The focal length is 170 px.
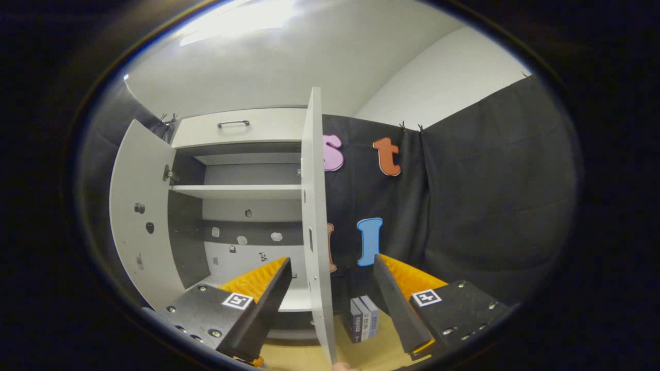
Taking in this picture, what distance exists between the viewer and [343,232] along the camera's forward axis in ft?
2.670

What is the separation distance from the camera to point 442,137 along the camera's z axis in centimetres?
84.5

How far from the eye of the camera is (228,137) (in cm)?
42.5

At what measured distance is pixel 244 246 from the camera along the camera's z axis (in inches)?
25.12

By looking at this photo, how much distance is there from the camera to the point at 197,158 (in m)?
0.507

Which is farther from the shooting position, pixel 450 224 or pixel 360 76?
pixel 360 76

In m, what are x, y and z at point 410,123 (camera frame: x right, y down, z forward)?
(0.697, -0.644, 1.215)

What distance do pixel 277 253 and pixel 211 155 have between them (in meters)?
0.549

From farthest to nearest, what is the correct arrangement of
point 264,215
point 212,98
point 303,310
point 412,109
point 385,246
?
point 212,98 > point 412,109 > point 385,246 > point 264,215 > point 303,310

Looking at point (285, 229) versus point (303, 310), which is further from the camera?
point (285, 229)

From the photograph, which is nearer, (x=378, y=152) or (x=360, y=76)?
(x=378, y=152)

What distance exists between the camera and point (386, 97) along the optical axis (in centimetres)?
156.5

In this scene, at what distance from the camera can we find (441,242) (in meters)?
0.772

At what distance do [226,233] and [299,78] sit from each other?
6.148 feet

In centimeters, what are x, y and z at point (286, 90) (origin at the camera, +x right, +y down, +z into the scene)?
(-54.1, -137.0, 165.0)

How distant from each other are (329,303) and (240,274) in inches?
25.57

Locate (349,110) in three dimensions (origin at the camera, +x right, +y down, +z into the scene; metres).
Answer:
(0.289, -1.328, 2.196)

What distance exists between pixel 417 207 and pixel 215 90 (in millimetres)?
2464

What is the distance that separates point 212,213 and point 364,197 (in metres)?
0.754

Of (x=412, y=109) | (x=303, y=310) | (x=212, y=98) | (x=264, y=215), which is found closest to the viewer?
(x=303, y=310)

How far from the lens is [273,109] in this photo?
496 mm

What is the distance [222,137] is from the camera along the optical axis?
0.420 m

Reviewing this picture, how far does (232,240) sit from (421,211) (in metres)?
1.044
